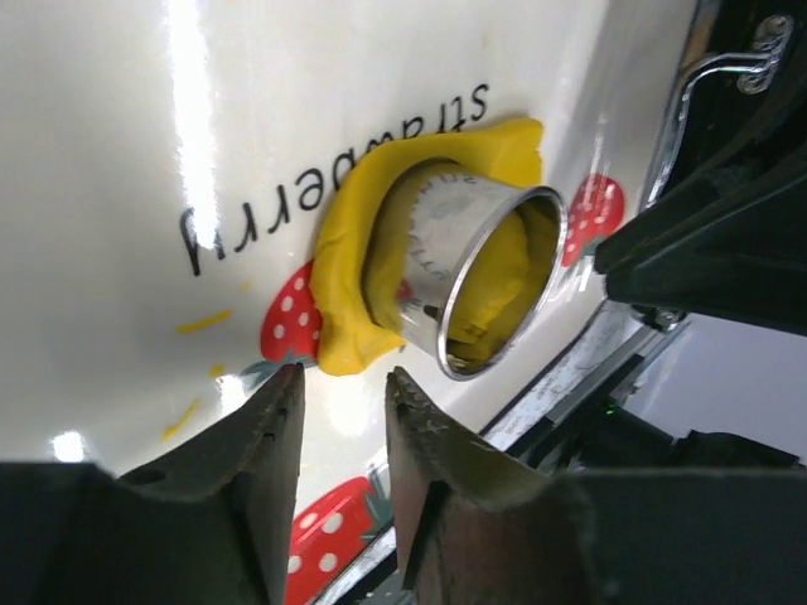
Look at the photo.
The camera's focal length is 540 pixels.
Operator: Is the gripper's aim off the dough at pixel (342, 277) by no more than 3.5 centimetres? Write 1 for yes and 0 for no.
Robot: 1
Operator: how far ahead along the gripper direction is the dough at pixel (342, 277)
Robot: ~1.9 centimetres.
